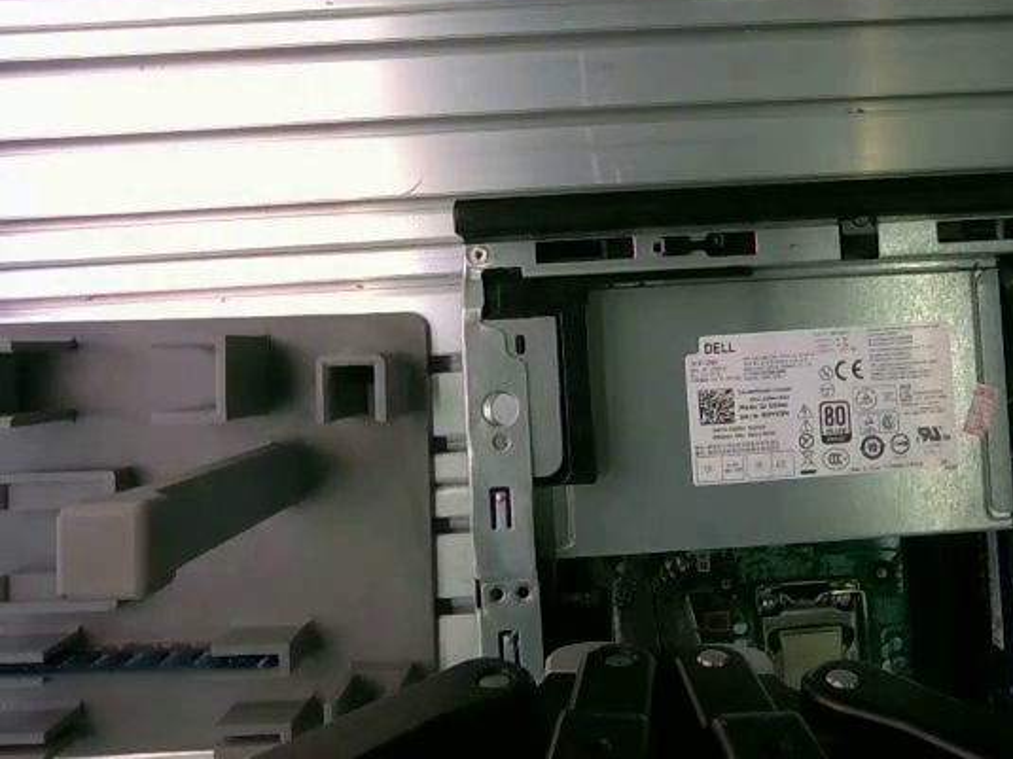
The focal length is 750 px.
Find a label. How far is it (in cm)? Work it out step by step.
Location: (788, 404)
Edge pixels: (690, 411), (950, 394)
Size in the image = √((950 - 690)² + (411 - 394)²) = 261 px
Real size ≈ 7.6 cm
Distance from the camera = focal length × real size / size in the image = 750 × 7.6 / 261 = 21.8 cm
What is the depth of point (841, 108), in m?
0.378
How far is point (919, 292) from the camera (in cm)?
21.6
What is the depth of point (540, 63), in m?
0.376
